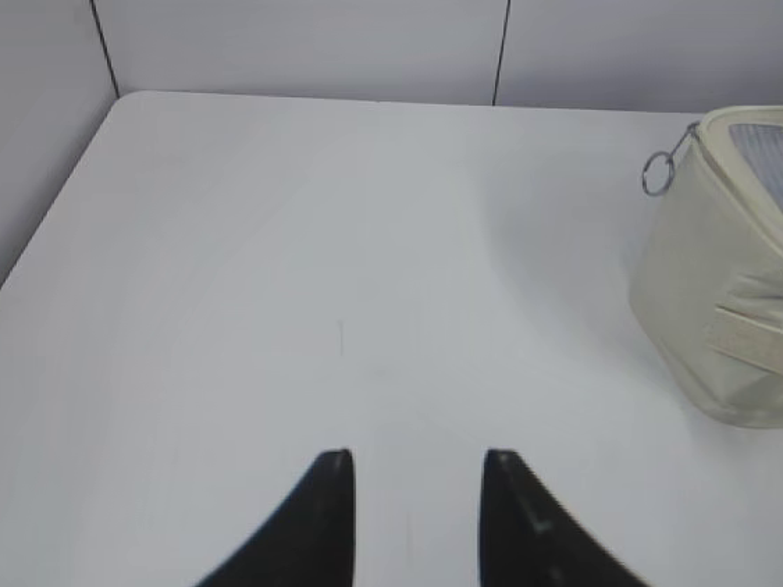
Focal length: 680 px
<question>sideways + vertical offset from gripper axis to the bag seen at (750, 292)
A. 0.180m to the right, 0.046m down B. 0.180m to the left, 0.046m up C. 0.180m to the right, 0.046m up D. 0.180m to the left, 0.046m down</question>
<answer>A</answer>
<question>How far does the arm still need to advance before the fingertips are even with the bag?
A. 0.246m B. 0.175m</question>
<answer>A</answer>
